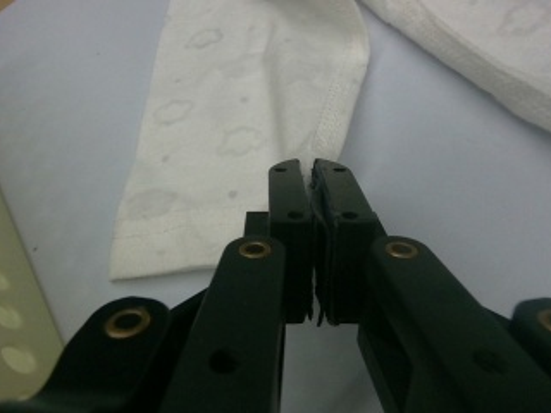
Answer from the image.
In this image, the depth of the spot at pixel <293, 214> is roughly 82mm.
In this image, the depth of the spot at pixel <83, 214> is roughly 145mm.
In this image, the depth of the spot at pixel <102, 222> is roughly 140mm.
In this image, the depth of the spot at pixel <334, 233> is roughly 76mm.
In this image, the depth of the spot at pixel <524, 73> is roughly 114mm.
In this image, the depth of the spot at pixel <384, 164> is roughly 116mm.
